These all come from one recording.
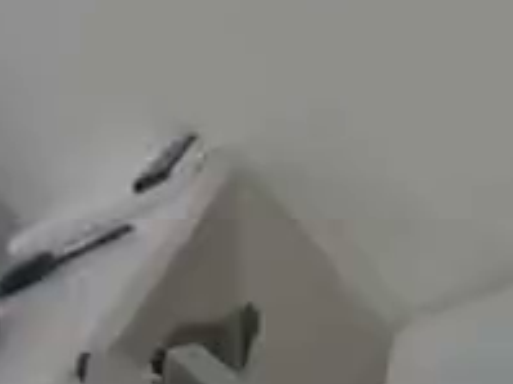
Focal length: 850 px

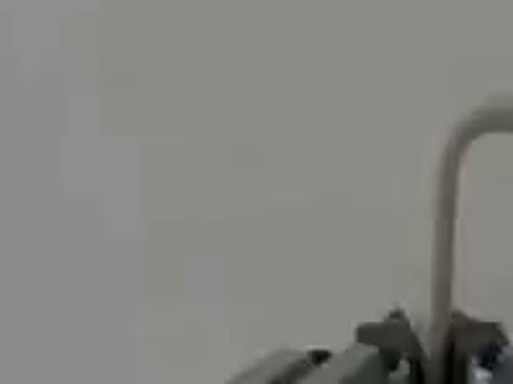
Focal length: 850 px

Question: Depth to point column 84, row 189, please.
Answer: 61.8 centimetres

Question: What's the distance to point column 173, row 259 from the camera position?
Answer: 61.7 centimetres

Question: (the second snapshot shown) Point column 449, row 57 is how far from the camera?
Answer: 54.5 centimetres

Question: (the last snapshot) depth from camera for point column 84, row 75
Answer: 59.7 centimetres

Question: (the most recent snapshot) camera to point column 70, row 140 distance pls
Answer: 61.0 centimetres

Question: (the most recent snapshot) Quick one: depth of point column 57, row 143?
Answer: 61.3 centimetres

